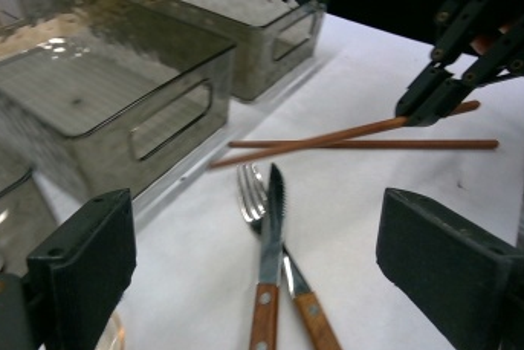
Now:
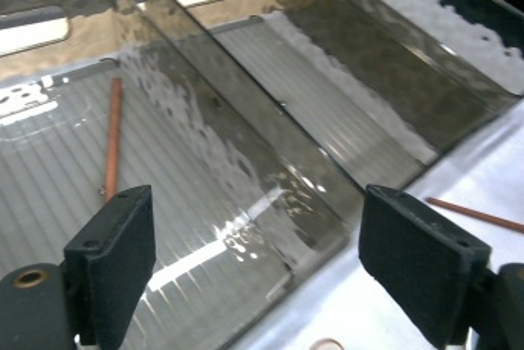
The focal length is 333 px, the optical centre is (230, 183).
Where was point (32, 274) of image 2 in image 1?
on the gripper
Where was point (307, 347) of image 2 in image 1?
hidden
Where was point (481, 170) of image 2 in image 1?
[287, 107]
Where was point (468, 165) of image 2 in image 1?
[273, 106]
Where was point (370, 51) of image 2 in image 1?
[142, 30]
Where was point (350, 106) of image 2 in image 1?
[152, 87]
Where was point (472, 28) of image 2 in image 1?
out of view
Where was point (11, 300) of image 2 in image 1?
on the gripper
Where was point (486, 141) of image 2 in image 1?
[292, 83]
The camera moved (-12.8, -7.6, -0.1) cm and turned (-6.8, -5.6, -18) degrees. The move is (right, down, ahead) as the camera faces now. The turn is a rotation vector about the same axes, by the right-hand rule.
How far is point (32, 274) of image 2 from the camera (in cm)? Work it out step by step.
In image 1: it moves with the camera, so can't triangulate
Depth by eye ≈ 6.6 cm
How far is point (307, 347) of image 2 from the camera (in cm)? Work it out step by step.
In image 1: hidden, so can't triangulate
Depth by eye ≈ 20.4 cm
